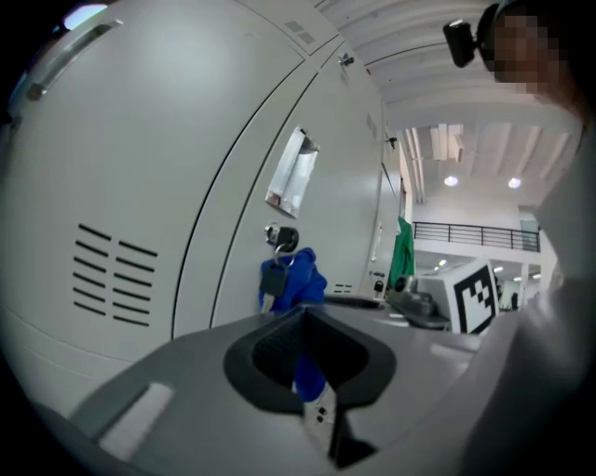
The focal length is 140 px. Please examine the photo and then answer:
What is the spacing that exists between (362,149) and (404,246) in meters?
1.164

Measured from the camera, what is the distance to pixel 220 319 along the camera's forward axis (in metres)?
0.103

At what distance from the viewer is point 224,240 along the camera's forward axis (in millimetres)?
104

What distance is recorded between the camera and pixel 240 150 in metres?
0.103

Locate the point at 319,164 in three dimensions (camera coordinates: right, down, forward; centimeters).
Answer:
(2.6, -9.8, 17.0)

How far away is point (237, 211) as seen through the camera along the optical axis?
0.358ft

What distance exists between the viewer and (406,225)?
1.117 metres

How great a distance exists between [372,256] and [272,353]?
32.5cm

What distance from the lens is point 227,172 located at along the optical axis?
99 millimetres

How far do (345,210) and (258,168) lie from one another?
0.155m

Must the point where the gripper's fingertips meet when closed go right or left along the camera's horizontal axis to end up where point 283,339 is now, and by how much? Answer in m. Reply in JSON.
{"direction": "left", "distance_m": 0.018}

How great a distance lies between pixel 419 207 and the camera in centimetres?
484.3

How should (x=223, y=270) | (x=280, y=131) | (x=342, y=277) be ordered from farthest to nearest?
(x=342, y=277)
(x=280, y=131)
(x=223, y=270)

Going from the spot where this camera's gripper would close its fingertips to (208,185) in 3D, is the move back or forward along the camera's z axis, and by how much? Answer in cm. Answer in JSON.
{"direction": "back", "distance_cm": 1.9}

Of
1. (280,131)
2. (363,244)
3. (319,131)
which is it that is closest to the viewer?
(280,131)

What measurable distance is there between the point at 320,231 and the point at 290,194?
0.066 metres

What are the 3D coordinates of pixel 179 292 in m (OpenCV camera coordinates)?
(-0.090, 0.040, 0.081)

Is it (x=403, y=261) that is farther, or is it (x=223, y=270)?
(x=403, y=261)

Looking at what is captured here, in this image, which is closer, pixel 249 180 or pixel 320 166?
pixel 249 180

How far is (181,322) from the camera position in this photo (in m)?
0.081

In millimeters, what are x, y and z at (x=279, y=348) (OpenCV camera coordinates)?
(-12, 66, 71)

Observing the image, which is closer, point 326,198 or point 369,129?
point 326,198

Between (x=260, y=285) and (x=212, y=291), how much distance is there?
4.2 cm

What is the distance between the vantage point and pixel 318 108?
160 mm

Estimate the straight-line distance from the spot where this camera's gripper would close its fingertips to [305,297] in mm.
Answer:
19

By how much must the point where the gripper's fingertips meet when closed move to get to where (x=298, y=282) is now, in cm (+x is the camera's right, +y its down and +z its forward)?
(-0.9, -1.3, 1.6)

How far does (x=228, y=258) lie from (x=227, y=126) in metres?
0.112
